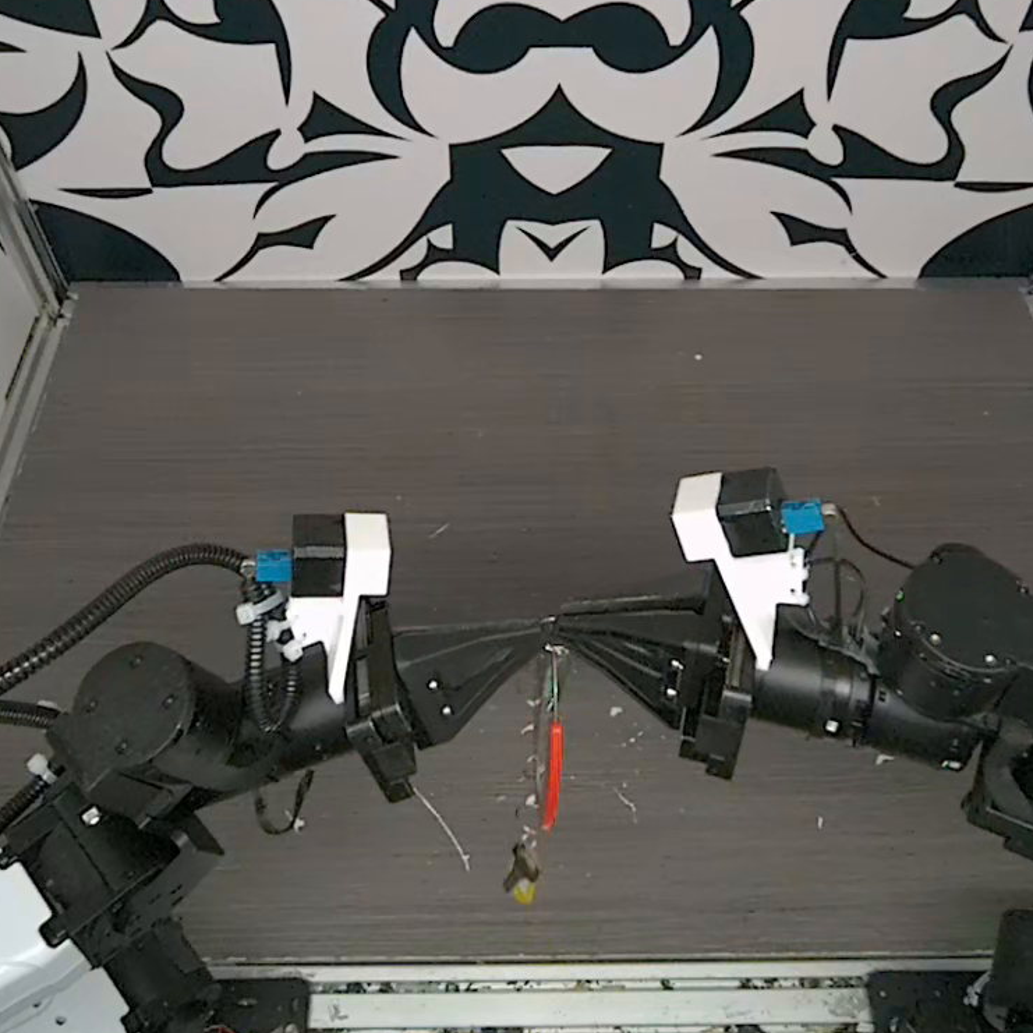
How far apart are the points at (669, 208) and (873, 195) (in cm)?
22.6
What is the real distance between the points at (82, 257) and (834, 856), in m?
1.011
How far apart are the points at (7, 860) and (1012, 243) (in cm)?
117.8
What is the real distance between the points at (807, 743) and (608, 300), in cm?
56.8
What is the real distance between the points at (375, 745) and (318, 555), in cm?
9.9
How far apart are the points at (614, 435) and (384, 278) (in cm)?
35.7
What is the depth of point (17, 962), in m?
0.484
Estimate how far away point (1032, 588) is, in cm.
44.5
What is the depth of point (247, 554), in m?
0.504
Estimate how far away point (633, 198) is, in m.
1.190
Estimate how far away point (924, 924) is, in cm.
80.1
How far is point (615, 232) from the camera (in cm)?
122.0
